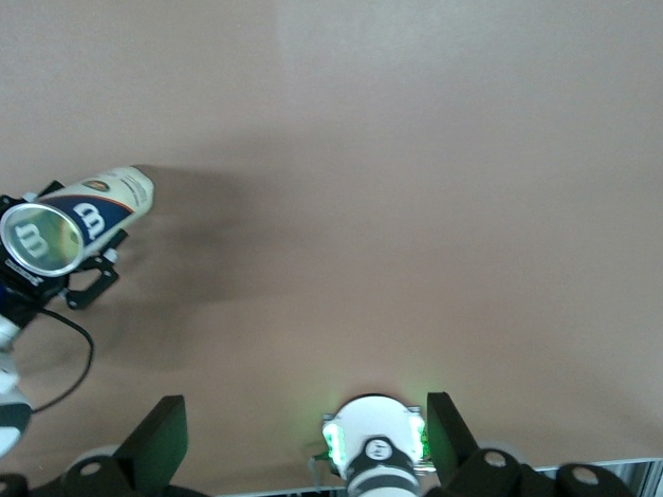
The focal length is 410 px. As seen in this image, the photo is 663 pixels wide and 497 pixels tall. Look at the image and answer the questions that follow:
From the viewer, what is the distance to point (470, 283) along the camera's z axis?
2.162 ft

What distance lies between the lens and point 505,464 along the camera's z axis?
0.100 m

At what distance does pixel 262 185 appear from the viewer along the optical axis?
59.1 centimetres

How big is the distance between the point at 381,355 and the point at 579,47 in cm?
54.1

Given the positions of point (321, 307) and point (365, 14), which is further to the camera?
point (321, 307)

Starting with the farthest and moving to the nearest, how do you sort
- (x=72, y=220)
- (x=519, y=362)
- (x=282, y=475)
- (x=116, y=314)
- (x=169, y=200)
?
1. (x=282, y=475)
2. (x=519, y=362)
3. (x=116, y=314)
4. (x=169, y=200)
5. (x=72, y=220)

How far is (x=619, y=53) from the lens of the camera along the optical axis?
0.535 meters

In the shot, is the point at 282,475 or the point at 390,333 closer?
the point at 390,333

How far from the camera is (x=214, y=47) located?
52.2 cm

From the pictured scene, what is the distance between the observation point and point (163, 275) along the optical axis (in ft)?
2.104

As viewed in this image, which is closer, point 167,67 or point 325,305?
point 167,67

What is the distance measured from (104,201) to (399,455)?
56.6cm

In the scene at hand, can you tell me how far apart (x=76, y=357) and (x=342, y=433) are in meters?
0.479

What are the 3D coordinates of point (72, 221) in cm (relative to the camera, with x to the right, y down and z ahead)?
(-25.3, -2.6, 39.9)

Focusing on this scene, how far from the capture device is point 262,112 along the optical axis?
0.554m

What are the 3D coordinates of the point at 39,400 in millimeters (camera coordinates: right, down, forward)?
(-524, 273, 730)

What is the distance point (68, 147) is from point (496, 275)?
0.662 metres

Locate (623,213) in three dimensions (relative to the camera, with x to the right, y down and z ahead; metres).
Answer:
(0.448, -0.054, 0.619)

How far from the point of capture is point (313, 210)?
608 millimetres

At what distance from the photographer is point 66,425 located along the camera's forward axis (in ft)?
2.474

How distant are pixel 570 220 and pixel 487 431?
43.5 cm

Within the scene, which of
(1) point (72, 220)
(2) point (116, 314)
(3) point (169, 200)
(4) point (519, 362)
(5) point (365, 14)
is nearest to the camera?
(1) point (72, 220)

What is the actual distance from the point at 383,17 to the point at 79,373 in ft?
2.441
